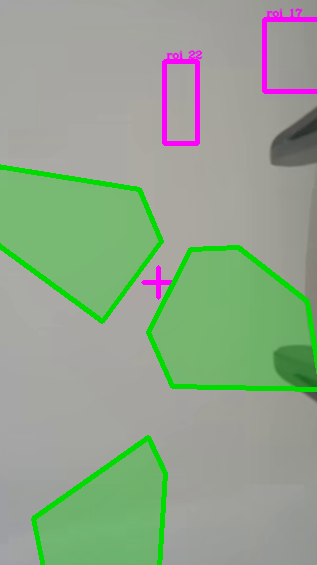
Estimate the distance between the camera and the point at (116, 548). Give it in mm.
About 686 mm from the camera.
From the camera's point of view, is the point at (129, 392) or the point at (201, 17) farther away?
The point at (129, 392) is deeper.
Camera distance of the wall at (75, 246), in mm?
I'd say 593 mm.
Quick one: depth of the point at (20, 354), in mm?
Its depth is about 615 mm.
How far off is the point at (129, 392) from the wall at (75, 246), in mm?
Roughly 229 mm.
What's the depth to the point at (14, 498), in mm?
Roughly 672 mm from the viewpoint.
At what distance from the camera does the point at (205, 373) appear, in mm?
I'd say 698 mm.
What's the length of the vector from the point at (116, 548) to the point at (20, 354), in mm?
Approximately 322 mm.
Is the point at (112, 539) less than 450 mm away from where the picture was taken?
no
